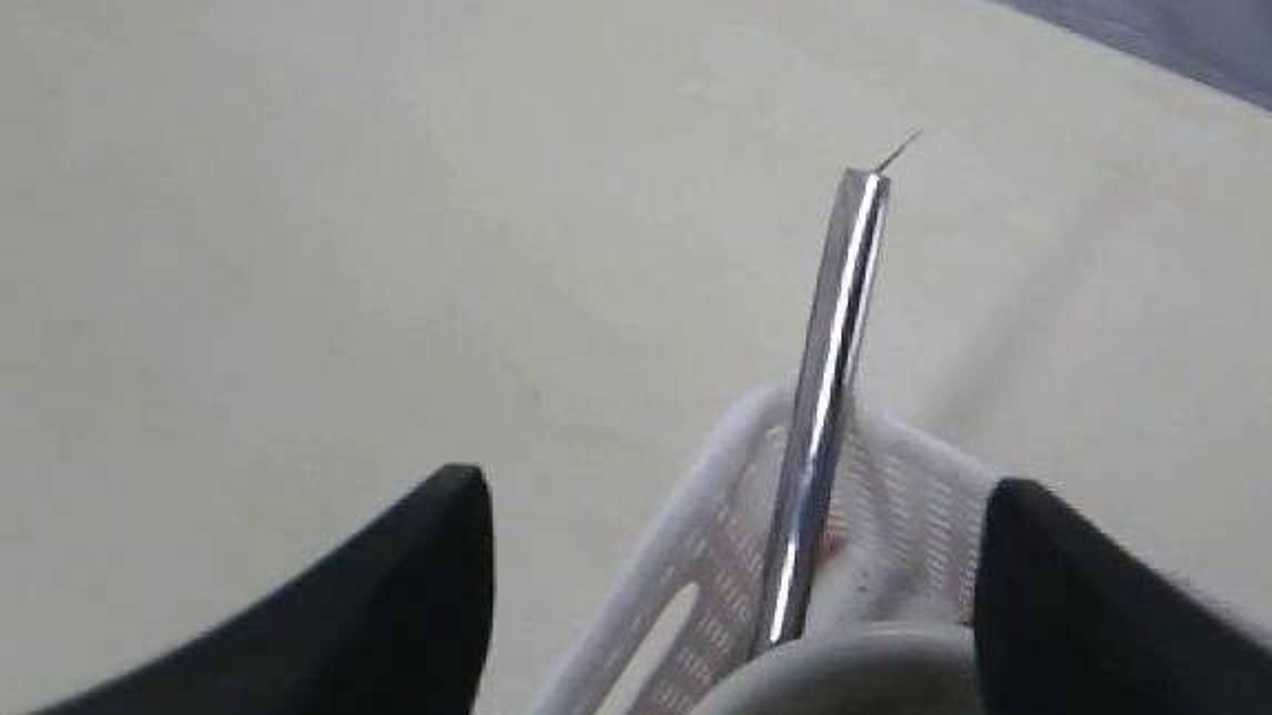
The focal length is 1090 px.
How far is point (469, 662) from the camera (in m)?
0.111
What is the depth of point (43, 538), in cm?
35.1
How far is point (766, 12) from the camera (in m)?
0.398
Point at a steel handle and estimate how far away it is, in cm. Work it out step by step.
Pixel: (829, 365)
Opposite edges: (768, 647), (870, 169)
Size in the image = √((870 − 768)² + (647 − 169)²) = 489 px
True size ≈ 9.8 cm
Distance from the camera = focal length × true size ÷ size in the image = 1090 × 9.8 ÷ 489 = 21.8 cm
